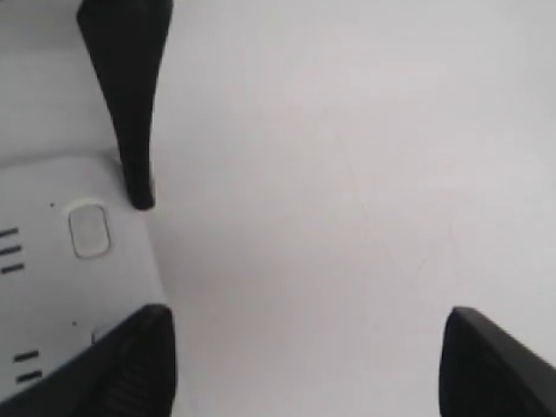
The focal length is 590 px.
1. Can you tell me whether pixel 227,376 or pixel 465,119 is closer to the camera?
The closer one is pixel 227,376.
2. Looking at this photo, what's the depth of pixel 531,126? (Unit: m) Roughly is fine.
Around 0.25 metres.
3. What is the distance between the camera and pixel 444,249? (Unit: m) Roughly is fine.
Looks like 0.23 metres.
4. Report the depth value at pixel 72,115. (Unit: m) Roughly is fine.
0.24 metres or so.
5. Where along the depth axis is pixel 383,367, counting from the camera? (Unit: m) Roughly is fine.
The depth is 0.21 metres.
6. Let me know the depth of pixel 214,391. (Unit: m) Roughly is fine.
Maybe 0.21 metres.
7. What's the as-the-crow-flies distance from pixel 444,249 to pixel 227,376? (Unit: m) Roughly is fine.
Around 0.09 metres, point to point.
